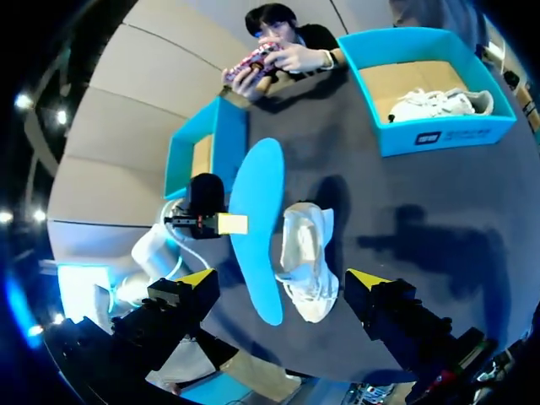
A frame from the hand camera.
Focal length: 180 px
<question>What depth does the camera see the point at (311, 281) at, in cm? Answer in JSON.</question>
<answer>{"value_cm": 31.1}</answer>
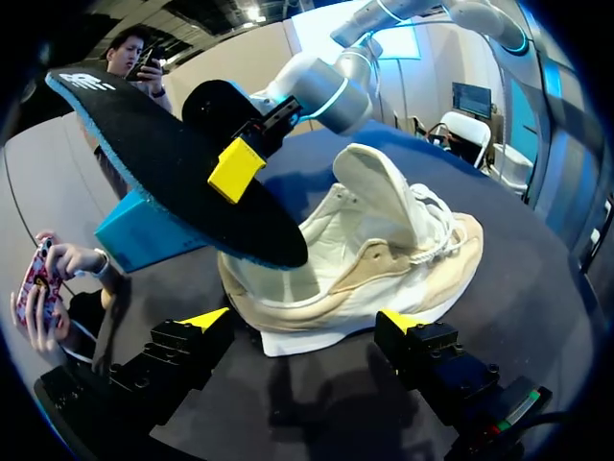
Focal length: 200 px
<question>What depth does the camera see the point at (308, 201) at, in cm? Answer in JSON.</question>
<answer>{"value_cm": 39.6}</answer>
